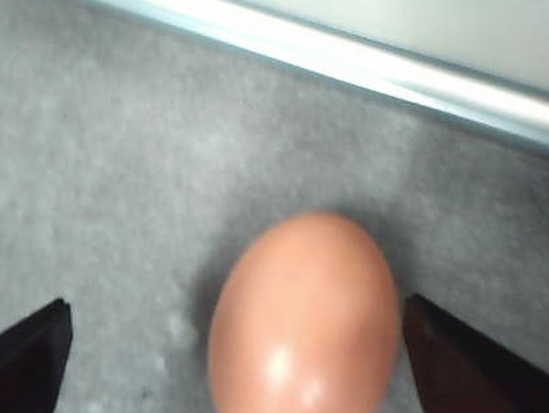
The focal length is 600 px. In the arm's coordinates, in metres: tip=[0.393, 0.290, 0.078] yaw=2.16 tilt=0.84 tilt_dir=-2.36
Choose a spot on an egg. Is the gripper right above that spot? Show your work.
Egg: pixel (305, 336)
Spot straight below the gripper: (253, 328)
Gap right in the picture ≈ 0.012 m
Gap up in the picture ≈ -0.002 m
Picture right, in the arm's axes = (cos(yaw), sin(yaw)) = (cos(2.16), sin(2.16)) = (-0.556, 0.831)
Picture up, in the arm's axes = (-sin(yaw), cos(yaw)) = (-0.831, -0.556)
Move = gap right × picture right + gap up × picture up = 0.012 × (-0.556, 0.831) + (-0.002) × (-0.831, -0.556) = (-0.005, 0.011) m
New position = tip + move = (0.393, 0.290) + (-0.005, 0.011) = (0.388, 0.301) m
Length of the move = √((-0.005)² + 0.011²) = 0.012 m
Lined up (within 0.02 m)? 0.012 < 0.02, so yes
